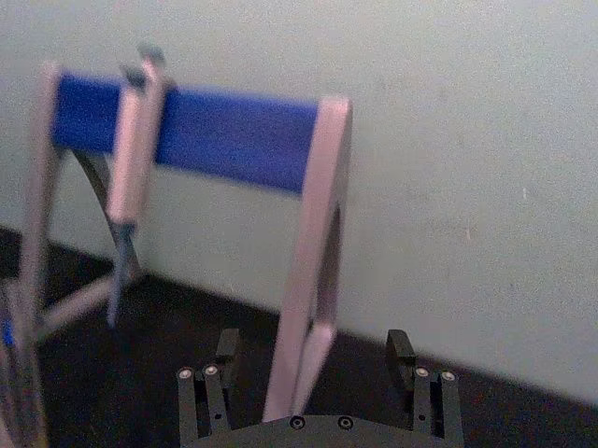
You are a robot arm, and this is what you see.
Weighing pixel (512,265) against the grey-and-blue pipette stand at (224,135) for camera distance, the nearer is the grey-and-blue pipette stand at (224,135).
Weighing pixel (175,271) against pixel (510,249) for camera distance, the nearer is pixel (510,249).
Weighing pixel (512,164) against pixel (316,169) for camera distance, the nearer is pixel (316,169).
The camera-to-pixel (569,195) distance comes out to 0.33 meters.
